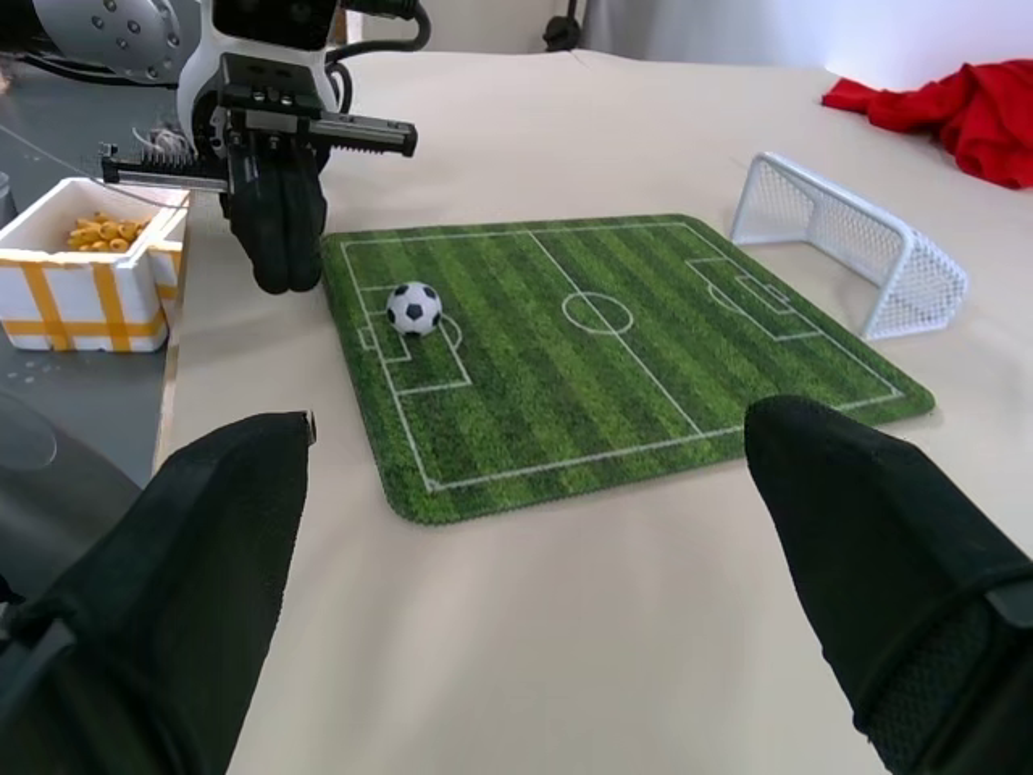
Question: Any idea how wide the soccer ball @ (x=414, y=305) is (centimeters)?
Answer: Approximately 2.2 centimetres

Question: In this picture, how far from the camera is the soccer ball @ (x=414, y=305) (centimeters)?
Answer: Approximately 25.8 centimetres

